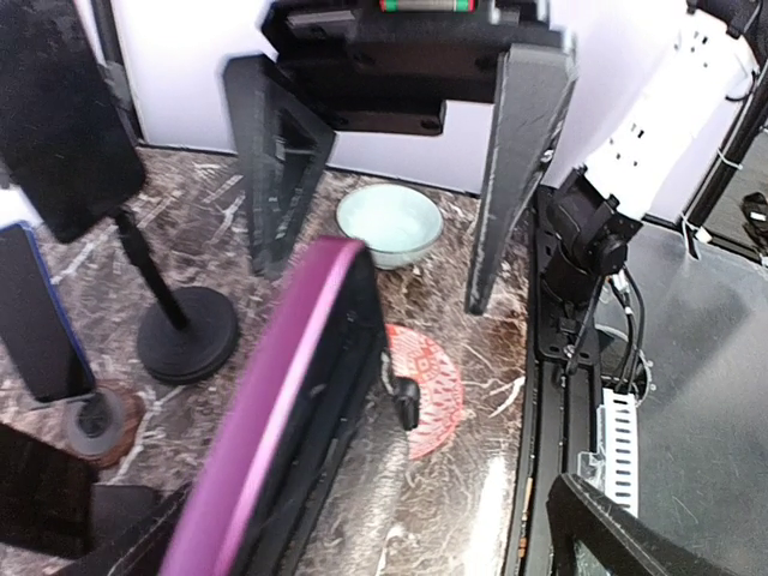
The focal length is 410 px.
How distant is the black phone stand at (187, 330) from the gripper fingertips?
336 millimetres
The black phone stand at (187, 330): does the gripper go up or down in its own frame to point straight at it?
down
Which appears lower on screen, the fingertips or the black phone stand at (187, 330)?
the fingertips
